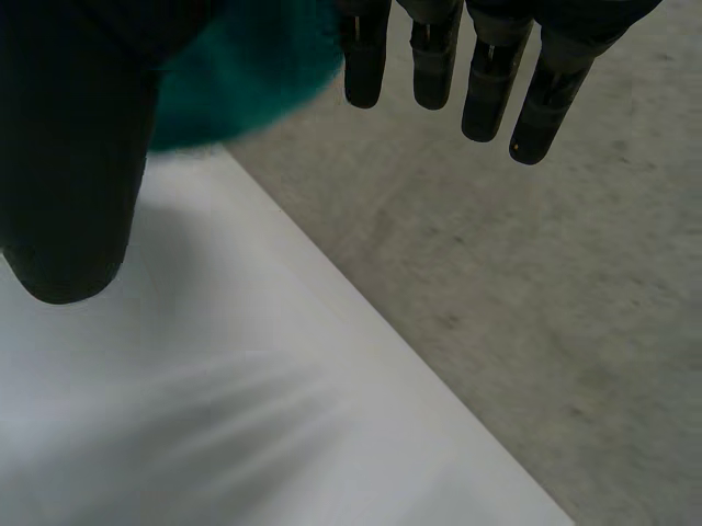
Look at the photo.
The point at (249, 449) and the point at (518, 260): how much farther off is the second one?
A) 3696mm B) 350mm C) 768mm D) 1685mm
B)
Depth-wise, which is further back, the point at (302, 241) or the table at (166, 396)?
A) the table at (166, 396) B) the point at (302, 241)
B)
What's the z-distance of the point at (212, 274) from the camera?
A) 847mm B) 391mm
B)
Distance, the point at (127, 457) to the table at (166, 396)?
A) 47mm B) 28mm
A)
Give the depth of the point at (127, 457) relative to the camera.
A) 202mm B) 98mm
A)
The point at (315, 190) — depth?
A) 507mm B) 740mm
B)
